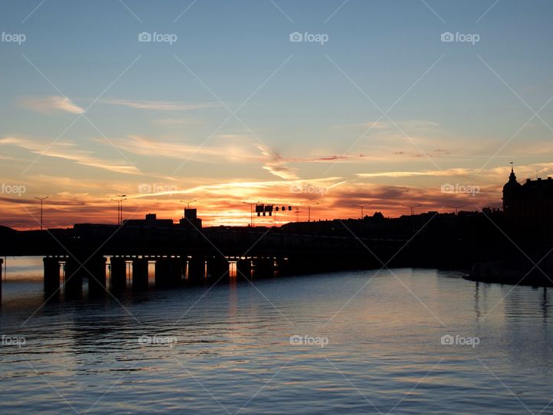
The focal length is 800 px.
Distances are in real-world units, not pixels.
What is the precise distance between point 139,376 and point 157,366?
13.0 feet

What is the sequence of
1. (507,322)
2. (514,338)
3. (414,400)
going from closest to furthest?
(414,400) < (514,338) < (507,322)

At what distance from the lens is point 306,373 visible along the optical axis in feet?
150

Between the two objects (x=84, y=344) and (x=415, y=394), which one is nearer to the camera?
(x=415, y=394)

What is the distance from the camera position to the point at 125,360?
52.8 metres

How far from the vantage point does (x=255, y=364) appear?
1959 inches

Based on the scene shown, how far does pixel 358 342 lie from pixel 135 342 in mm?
17693

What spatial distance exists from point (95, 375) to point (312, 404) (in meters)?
15.8

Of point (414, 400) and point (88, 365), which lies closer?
point (414, 400)

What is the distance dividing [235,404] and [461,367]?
1579cm

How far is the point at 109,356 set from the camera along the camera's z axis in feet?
182

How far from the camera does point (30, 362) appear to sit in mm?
53062

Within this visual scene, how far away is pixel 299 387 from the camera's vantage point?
4158 centimetres

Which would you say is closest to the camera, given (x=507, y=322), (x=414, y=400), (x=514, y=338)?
(x=414, y=400)

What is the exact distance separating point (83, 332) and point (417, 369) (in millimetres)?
37093

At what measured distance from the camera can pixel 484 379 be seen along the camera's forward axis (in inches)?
1694

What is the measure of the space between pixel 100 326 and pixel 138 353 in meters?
24.2

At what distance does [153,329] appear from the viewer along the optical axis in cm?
7456

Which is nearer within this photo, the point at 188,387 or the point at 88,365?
the point at 188,387

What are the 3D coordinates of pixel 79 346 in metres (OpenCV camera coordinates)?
(-15.19, 10.69, 61.98)

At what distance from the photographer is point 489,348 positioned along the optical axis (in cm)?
5571

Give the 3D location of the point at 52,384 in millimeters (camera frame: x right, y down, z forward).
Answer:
(-12262, 9682, 44159)

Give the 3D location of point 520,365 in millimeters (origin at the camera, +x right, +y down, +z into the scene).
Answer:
(14732, 9515, 47965)
